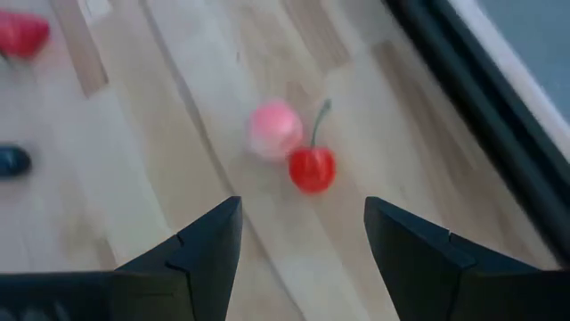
the red cherry seen at x=312, y=160 position wrt fingertips = right: 0.4 centimetres, up: 0.1 centimetres and forward: 4.8 centimetres
